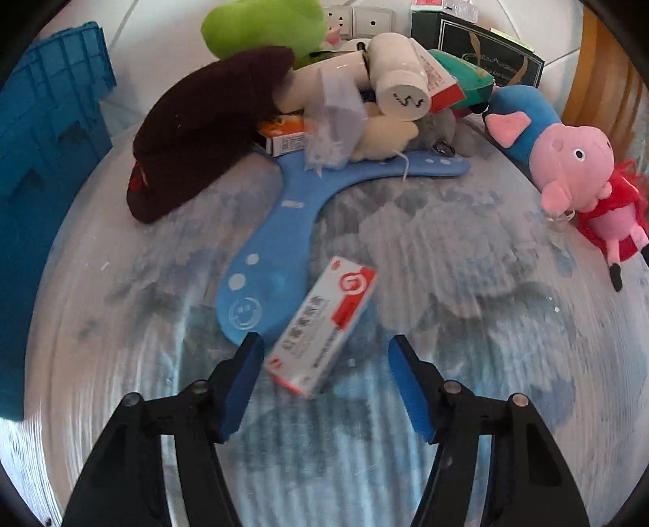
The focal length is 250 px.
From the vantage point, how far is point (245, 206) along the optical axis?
0.185m

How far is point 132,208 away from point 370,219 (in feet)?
0.693

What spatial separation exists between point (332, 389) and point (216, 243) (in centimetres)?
12.4

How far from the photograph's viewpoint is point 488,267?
0.484 feet

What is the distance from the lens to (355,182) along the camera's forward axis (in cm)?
18.8

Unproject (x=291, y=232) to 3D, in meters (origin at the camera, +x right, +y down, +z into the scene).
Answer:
(-0.020, -0.025, 0.153)

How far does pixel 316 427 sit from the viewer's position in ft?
0.341

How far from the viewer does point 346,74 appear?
164 mm

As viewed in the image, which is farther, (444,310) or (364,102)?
(364,102)

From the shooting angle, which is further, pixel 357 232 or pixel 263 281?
pixel 357 232

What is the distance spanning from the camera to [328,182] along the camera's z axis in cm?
18.2

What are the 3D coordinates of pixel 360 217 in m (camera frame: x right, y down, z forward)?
(0.026, -0.040, 0.174)

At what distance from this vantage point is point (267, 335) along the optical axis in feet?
0.405

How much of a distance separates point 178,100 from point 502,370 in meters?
0.287

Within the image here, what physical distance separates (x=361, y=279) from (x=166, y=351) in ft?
0.404

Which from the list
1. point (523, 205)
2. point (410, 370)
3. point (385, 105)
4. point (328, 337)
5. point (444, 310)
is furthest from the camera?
point (523, 205)

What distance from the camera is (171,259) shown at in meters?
0.160

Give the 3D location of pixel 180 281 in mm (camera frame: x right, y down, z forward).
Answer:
(-98, 6, 150)

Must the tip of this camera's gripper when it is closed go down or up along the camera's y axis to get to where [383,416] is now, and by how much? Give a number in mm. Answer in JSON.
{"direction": "down", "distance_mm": 36}

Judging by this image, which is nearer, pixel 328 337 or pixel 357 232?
pixel 328 337

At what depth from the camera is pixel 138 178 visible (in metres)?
0.178

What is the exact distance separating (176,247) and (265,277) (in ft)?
0.287

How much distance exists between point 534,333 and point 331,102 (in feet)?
0.672

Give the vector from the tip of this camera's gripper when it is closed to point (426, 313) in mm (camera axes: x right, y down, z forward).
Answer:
(59, -11, 3)

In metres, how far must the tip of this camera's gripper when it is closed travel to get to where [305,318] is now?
0.021

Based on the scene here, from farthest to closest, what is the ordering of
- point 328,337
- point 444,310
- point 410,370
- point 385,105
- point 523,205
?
point 523,205
point 385,105
point 444,310
point 328,337
point 410,370

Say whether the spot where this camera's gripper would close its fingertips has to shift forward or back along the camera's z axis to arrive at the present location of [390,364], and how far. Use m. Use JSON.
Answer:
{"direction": "back", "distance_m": 0.020}
